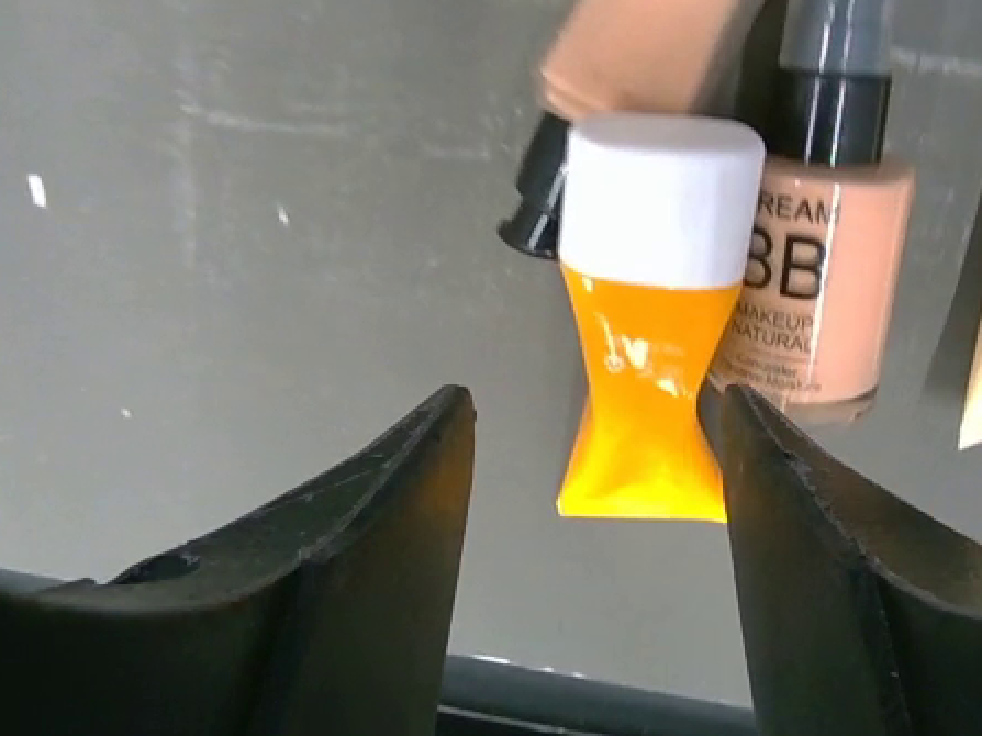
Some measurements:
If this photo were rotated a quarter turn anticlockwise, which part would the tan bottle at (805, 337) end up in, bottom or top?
Top.
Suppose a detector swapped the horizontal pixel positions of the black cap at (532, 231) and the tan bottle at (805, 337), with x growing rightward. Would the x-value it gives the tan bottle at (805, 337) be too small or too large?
Too small.
